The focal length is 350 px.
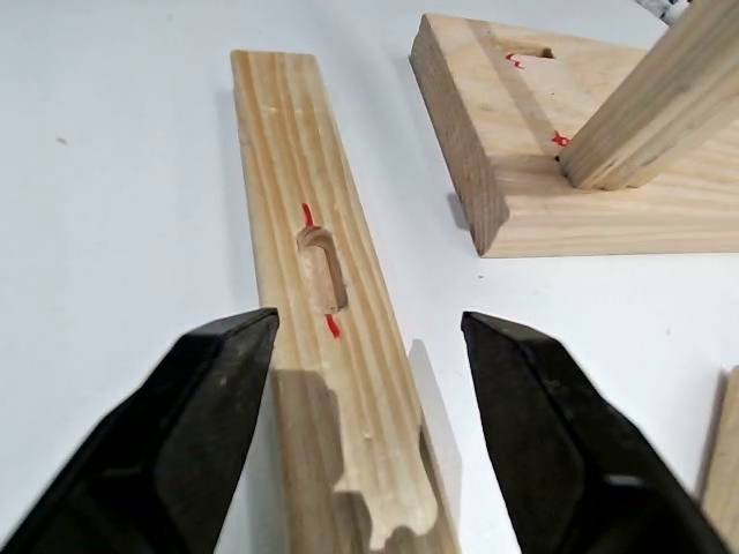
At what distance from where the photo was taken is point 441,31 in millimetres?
176

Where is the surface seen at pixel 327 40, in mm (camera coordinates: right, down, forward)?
(-23, -146, 199)

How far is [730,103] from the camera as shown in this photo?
0.093 m

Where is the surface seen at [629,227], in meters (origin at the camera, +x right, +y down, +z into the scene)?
(0.105, -0.028, 0.142)

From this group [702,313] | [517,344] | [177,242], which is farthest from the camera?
[702,313]

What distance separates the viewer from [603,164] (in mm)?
120

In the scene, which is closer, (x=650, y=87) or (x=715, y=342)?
(x=650, y=87)

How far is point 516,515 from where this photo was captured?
2.96 inches

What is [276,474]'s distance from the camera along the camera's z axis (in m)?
0.105

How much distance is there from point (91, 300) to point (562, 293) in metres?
0.168

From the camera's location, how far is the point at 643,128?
103mm

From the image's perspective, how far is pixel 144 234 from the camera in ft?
0.403

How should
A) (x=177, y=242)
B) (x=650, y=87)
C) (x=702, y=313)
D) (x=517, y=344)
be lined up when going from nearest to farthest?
1. (x=517, y=344)
2. (x=650, y=87)
3. (x=177, y=242)
4. (x=702, y=313)

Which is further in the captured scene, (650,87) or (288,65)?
(288,65)

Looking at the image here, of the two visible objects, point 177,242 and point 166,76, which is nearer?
point 177,242

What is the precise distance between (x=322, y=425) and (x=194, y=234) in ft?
0.273

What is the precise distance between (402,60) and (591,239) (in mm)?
148

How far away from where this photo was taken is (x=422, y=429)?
100 millimetres

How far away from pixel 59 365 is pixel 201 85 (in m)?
0.133

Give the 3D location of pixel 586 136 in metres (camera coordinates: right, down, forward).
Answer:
(0.077, -0.057, 0.125)

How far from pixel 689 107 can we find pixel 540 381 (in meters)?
0.094

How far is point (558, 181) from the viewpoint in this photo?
135mm
